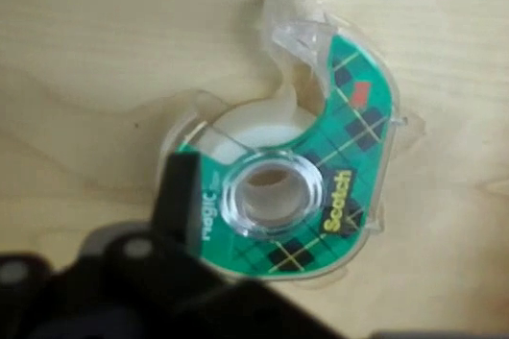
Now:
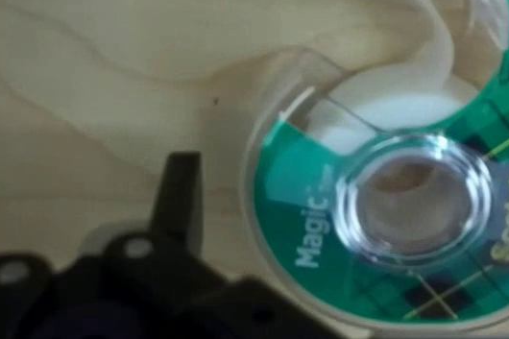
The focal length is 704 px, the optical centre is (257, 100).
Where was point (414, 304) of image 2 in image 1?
[275, 262]
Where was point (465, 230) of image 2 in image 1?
[307, 211]
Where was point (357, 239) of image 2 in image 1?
[236, 219]
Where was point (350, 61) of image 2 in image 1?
[231, 99]
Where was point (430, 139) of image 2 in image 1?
[283, 154]
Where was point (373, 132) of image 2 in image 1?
[244, 149]
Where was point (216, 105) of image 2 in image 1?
[136, 128]
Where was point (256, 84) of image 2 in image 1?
[165, 114]
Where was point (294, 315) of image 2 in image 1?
on the gripper
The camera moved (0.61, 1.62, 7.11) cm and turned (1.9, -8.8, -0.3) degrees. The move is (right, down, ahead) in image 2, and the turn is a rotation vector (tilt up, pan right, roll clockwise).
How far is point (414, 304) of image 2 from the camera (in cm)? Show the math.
Same point in image 1: (275, 262)
Lens distortion: small
With the camera's turn undone = (275, 262) rotated by (-1.9, 8.8, 0.3) degrees = (384, 290)
Shift in x = 384 - 414 = -30 px
Pixels from centre = 384 - 257 = 127 px
Depth = (focal length * move right - pixels from centre * move ahead) / shift = (704 * 0.61 - 127 * 7.11) / (-30) = (429.44 - 902.97) / (-30) = -473.53 / (-30) = 15.8 cm
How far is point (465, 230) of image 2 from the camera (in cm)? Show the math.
Same point in image 1: (307, 211)
Lens distortion: small
With the camera's turn undone = (307, 211) rotated by (-1.9, 8.8, 0.3) degrees = (418, 239)
Shift in x = 418 - 465 = -47 px
Pixels from centre = 418 - 257 = 161 px
Depth = (focal length * move right - pixels from centre * move ahead) / shift = (704 * 0.61 - 161 * 7.11) / (-47) = (429.44 - 1144.71) / (-47) = -715.27 / (-47) = 15.2 cm
